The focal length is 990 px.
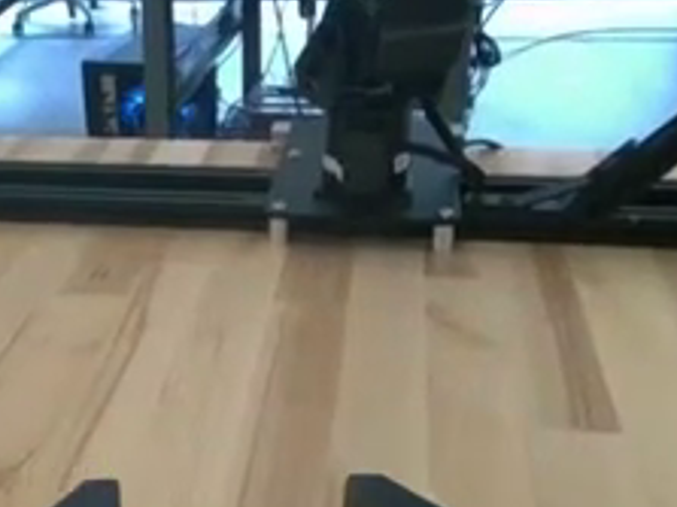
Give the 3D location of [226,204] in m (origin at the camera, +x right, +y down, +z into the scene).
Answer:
(-0.079, -0.033, 0.683)

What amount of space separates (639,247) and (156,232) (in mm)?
314

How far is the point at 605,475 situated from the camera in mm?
448

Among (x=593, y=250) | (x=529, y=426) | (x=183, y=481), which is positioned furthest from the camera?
(x=593, y=250)

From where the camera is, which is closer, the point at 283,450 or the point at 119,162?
the point at 283,450

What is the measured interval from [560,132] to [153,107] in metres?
1.678

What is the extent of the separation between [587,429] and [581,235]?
21.9 cm

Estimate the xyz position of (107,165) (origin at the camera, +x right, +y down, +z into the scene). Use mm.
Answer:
(-179, -69, 753)

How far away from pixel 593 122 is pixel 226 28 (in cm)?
124.5

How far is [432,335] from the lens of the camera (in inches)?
21.96

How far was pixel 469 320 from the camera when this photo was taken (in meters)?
0.574

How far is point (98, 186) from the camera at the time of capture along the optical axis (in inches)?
28.26

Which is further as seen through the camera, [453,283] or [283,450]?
[453,283]

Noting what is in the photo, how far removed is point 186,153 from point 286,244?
0.183 meters

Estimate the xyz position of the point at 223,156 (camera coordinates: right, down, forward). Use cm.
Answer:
(-9.3, -7.7, 78.7)

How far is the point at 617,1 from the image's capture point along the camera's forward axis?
15.214 feet

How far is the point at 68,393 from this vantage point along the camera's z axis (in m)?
0.485

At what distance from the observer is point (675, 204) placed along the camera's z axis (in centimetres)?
70.1

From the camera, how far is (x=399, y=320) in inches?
22.48

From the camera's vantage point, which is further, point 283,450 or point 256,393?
point 256,393

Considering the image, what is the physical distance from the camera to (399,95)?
0.658m

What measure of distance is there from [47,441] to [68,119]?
302.4 cm

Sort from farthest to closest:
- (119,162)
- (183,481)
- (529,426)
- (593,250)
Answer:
1. (119,162)
2. (593,250)
3. (529,426)
4. (183,481)
